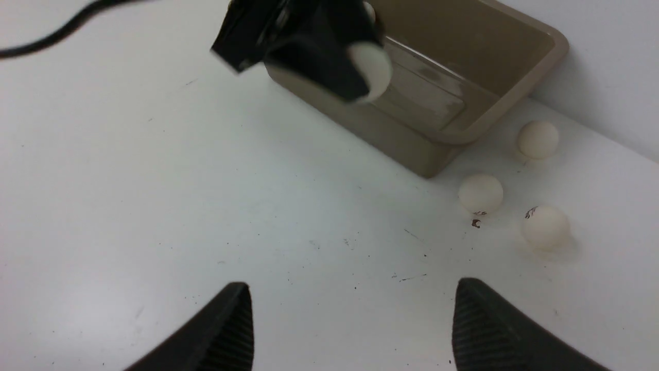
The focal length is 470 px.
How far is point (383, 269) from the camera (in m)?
0.414
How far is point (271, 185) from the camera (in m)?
0.464
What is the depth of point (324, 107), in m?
0.512
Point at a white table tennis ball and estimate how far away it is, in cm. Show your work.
Pixel: (481, 189)
Endpoints: (458, 194), (503, 194)
Size in the image = 503 − 458 = 45 px
Actual size ≈ 4.0 cm
Distance = focal length × actual size ÷ size in the image = 470 × 4.0 ÷ 45 = 41.8 cm
